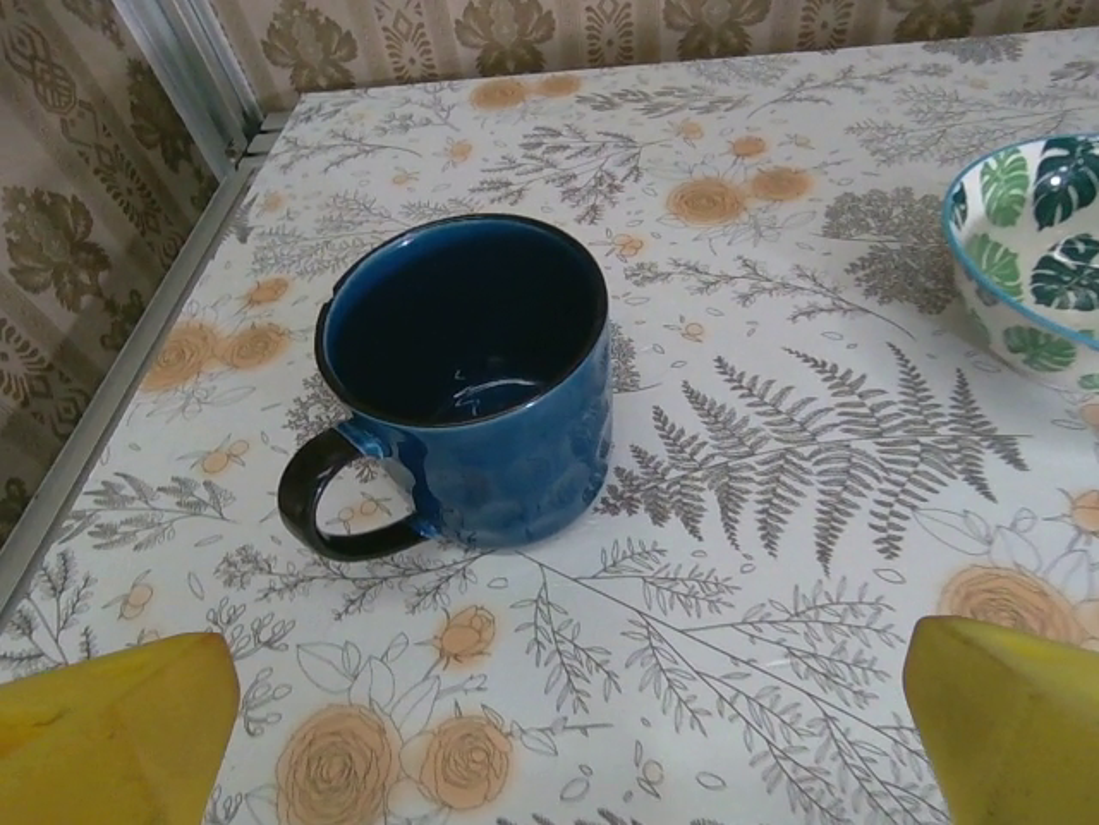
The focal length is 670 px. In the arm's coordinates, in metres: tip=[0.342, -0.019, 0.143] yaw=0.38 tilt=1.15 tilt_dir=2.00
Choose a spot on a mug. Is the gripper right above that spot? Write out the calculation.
Mug: pixel (464, 344)
Going straight down, the gripper lands at: (611, 815)
Offset right in the image ≈ -0.046 m
Offset up in the image ≈ 0.149 m
Image right, in the arm's axes = (cos(yaw), sin(yaw)) = (cos(0.38), sin(0.38)) = (0.929, 0.371)
Image up, in the arm's axes = (-sin(yaw), cos(yaw)) = (-0.371, 0.929)
Move = offset right × image right + offset up × image up = -0.046 × (0.929, 0.371) + 0.149 × (-0.371, 0.929) = (-0.098, 0.121) m
New position = tip + move = (0.342, -0.019) + (-0.098, 0.121) = (0.244, 0.102) m
Length of the move = √((-0.098)² + 0.121²) = 0.156 m
Lined up (within 0.02 m)? 0.156 ≥ 0.02, so no
